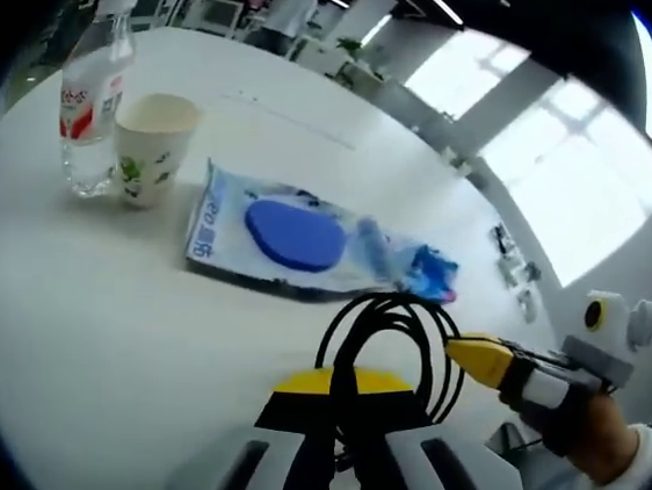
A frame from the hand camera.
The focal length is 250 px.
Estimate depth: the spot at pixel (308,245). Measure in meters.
I'd estimate 0.238 meters.
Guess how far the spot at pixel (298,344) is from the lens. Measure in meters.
That's 0.185 meters.
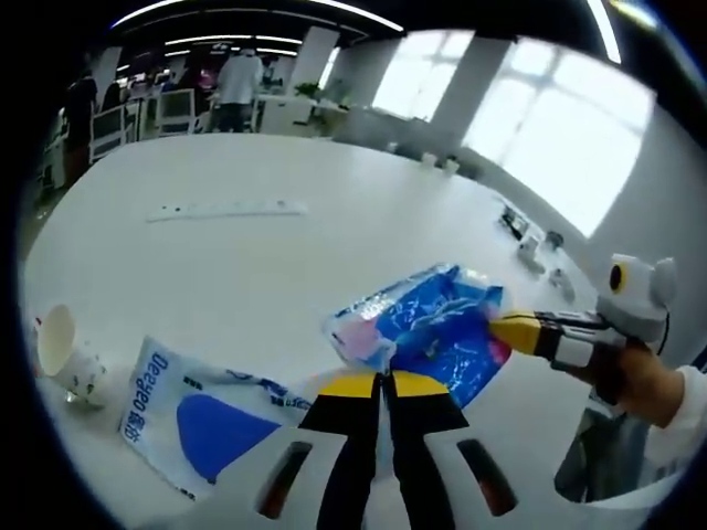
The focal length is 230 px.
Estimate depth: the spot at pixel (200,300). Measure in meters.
I'd estimate 0.203 meters.
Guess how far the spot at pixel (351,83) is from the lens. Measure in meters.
That's 3.893 meters.
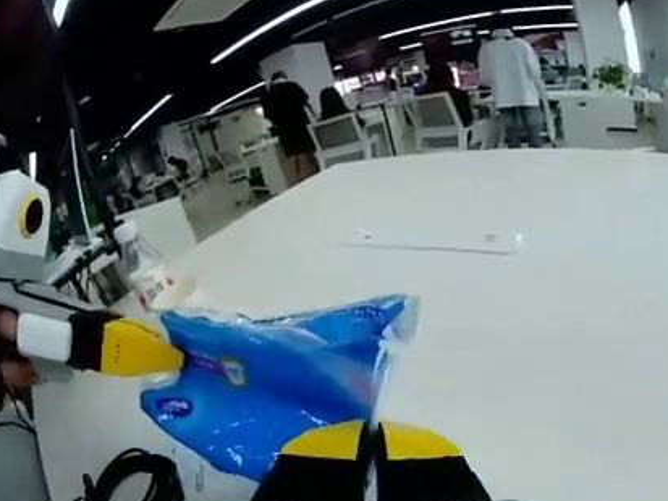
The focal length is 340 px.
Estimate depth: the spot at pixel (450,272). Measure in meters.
I'd estimate 0.392 meters.
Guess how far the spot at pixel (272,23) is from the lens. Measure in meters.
That's 4.034 meters.
